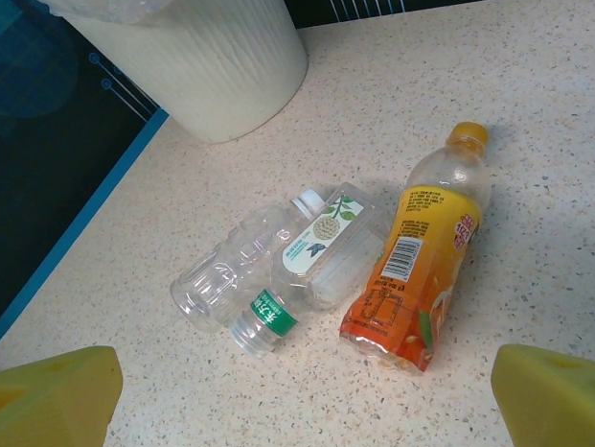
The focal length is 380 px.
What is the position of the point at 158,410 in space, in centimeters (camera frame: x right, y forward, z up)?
(-13.2, 35.3, -17.7)

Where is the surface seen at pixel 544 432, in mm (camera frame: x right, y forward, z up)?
(50, 74, -42)

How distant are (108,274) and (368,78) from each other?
43.0 cm

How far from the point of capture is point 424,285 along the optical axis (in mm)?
243

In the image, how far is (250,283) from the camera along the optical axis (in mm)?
334

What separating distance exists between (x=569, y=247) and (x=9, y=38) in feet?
2.443

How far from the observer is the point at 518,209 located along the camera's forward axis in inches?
11.70

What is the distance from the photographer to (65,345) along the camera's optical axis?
470 millimetres

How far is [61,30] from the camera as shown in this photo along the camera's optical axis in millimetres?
600

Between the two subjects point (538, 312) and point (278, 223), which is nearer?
point (538, 312)

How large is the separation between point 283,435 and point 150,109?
65.6 centimetres

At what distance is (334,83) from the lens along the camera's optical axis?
1.636 feet

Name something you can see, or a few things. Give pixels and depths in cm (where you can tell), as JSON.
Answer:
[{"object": "green-label bottle", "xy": [317, 255], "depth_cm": 29.2}, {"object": "orange bottle", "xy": [423, 270], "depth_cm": 24.7}, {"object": "clear bottle", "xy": [222, 273]}]

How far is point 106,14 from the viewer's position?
0.376 metres

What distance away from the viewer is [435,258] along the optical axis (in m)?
0.251

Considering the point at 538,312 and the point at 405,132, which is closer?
the point at 538,312

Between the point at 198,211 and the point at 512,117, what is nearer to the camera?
the point at 512,117

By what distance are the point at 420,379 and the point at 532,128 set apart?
0.786 ft
